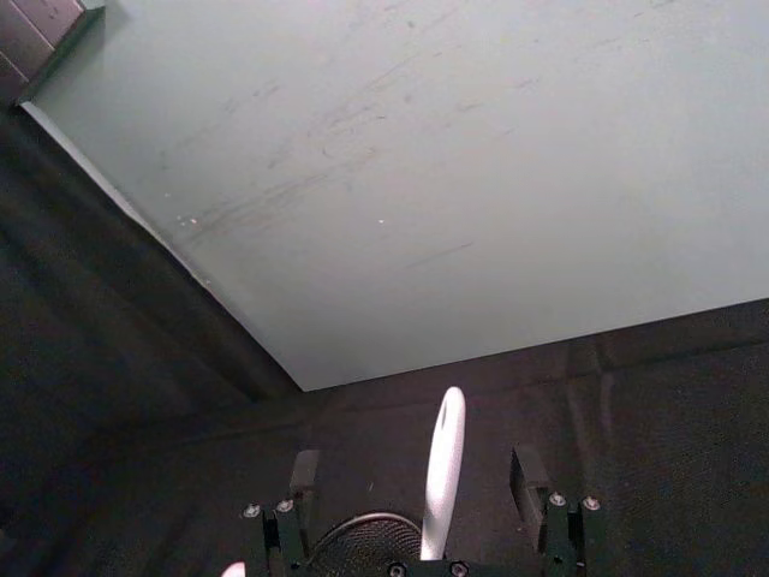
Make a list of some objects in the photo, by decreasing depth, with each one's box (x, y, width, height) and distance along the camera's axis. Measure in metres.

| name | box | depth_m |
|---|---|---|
| black mesh strainer | [308, 512, 113, 65] | 0.242 |
| white plastic handle | [421, 387, 44, 173] | 0.157 |

